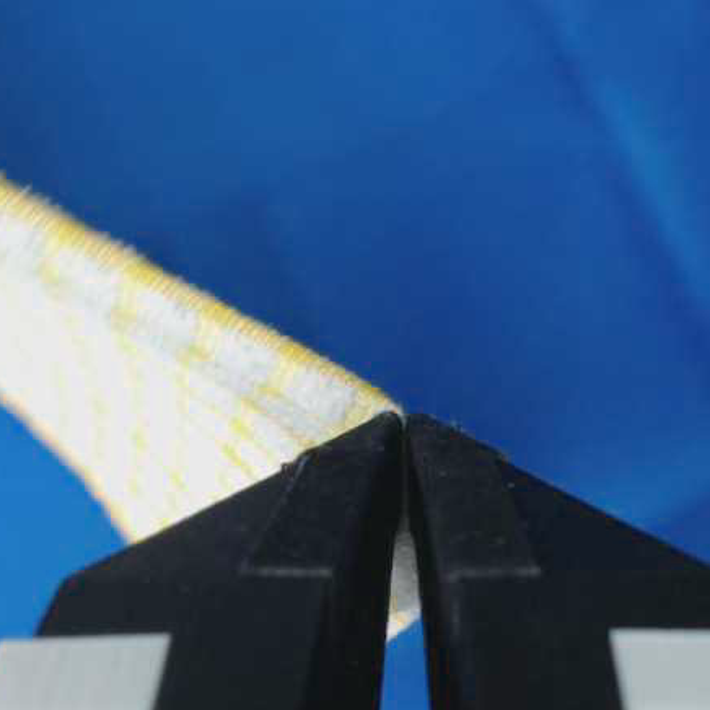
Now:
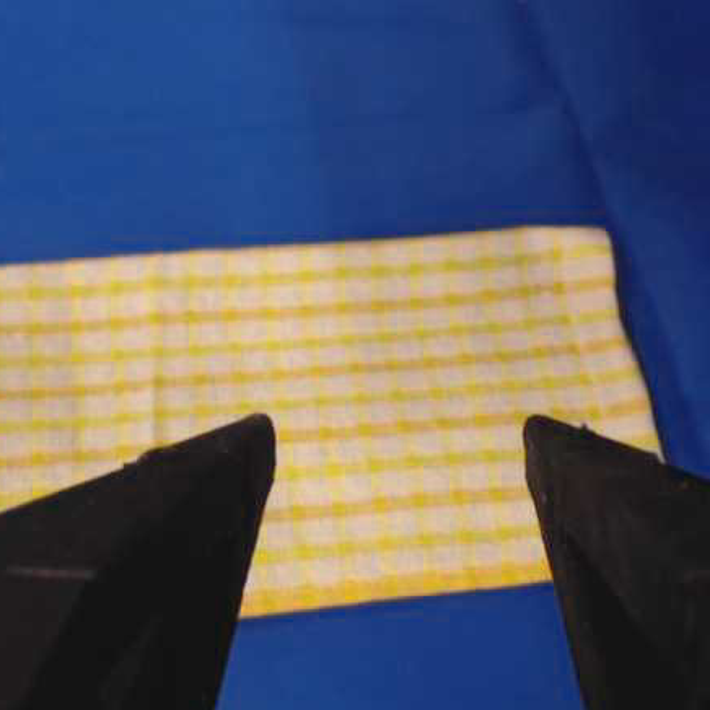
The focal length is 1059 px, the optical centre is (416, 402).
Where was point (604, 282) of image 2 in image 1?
out of view
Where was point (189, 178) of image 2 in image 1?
out of view
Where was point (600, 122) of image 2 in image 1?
out of view
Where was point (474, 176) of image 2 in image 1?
out of view
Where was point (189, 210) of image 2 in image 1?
out of view
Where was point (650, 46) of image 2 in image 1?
out of view
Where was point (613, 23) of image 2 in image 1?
out of view
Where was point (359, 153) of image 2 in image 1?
out of view
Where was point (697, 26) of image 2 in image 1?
out of view
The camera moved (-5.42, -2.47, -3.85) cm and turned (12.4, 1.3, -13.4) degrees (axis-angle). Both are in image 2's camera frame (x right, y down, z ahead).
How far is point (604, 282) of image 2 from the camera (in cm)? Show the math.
Match in image 1: out of view, so can't triangulate
Depth: about 40.9 cm
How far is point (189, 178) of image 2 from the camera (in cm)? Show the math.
Match in image 1: out of view, so can't triangulate
Depth: about 42.4 cm
